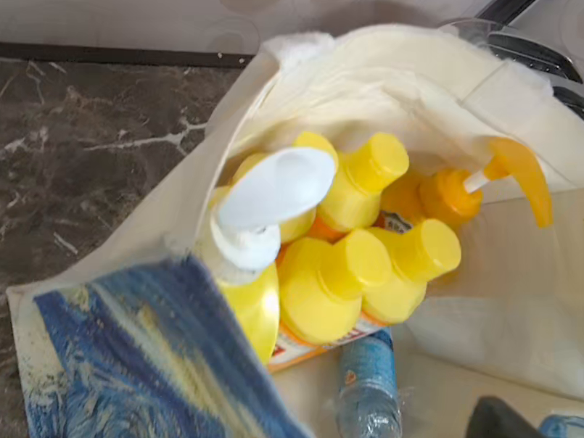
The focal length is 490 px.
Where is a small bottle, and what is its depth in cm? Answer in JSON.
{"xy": [366, 407], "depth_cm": 38.2}
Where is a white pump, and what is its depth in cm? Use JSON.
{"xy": [284, 186], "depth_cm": 17.7}
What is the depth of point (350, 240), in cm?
24.0
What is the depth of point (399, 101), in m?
0.30
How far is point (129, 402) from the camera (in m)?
0.24
